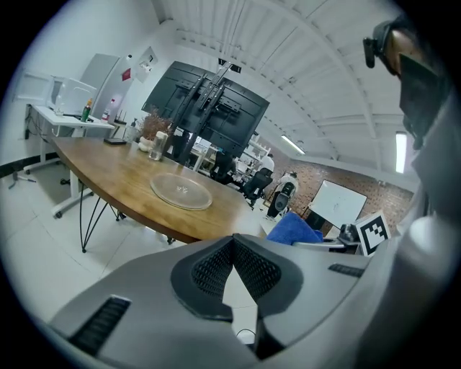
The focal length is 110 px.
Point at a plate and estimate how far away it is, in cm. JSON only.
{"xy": [180, 192], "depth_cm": 38.0}
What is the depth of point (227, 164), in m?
2.63
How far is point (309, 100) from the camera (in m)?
1.74
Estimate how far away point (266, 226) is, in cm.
239.5
